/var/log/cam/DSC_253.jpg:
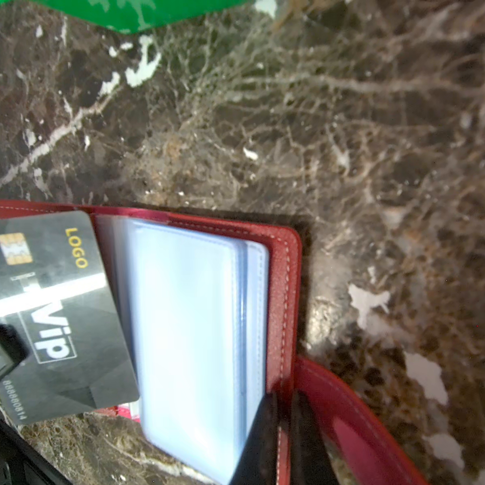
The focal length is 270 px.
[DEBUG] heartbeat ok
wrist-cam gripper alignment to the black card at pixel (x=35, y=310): 98 millimetres to the left and 19 millimetres up.
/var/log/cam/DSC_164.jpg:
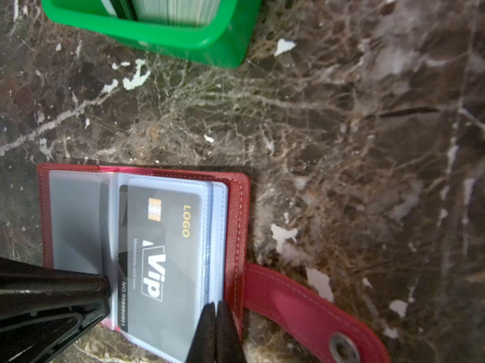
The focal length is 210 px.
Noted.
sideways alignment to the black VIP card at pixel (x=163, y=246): 26 millimetres to the left.
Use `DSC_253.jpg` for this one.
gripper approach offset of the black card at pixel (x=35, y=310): 27 millimetres.
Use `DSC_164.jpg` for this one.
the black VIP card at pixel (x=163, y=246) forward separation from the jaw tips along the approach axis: 28 millimetres.
